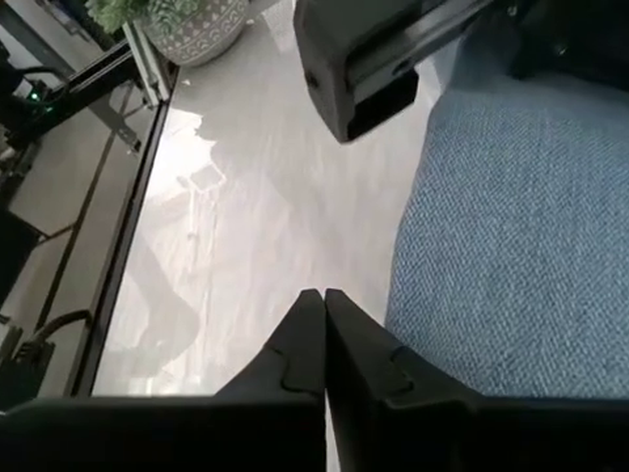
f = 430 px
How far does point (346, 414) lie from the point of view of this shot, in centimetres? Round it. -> 8 cm
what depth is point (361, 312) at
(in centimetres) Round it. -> 9 cm
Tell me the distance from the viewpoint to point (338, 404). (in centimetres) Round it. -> 9 cm
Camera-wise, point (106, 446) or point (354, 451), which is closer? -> Point (106, 446)
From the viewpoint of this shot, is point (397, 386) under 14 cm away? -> Yep
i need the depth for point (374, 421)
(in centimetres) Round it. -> 6 cm
